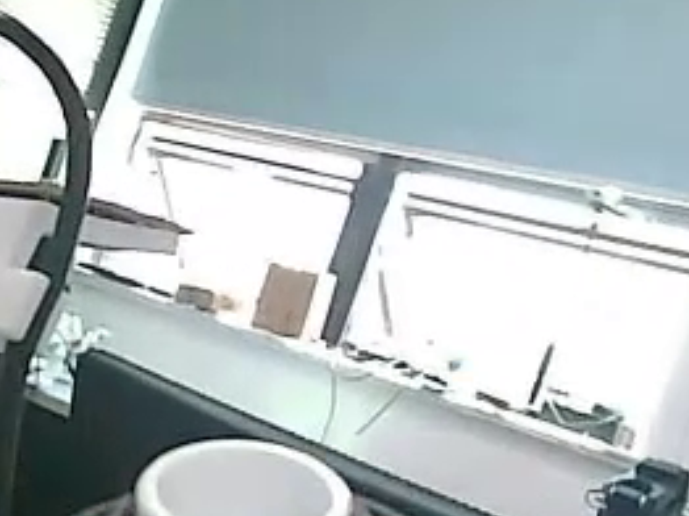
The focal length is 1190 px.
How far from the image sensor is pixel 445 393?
2.742m

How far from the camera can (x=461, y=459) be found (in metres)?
2.686

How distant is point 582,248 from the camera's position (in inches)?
105.42

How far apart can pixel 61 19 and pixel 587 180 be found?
64.17 inches

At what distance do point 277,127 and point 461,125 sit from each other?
55.0cm

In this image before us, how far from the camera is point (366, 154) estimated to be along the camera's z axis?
3056 millimetres

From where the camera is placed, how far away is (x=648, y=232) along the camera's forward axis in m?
2.617

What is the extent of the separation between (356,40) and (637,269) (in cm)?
95.8

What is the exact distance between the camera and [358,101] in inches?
119.75

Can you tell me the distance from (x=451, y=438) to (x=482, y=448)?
8.7 cm

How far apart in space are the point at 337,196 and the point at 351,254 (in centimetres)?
15.8

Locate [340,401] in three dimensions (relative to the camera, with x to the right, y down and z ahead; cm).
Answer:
(-0.9, 35.3, 290.5)

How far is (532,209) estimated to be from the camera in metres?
2.793

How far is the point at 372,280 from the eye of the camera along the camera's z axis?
2974mm

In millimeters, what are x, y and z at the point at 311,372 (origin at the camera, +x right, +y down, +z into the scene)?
(-83, 288, 2980)

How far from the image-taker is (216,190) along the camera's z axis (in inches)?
129.23

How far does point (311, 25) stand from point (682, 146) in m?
1.072

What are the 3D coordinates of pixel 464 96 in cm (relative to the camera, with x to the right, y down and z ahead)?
(28.5, -38.4, 287.8)
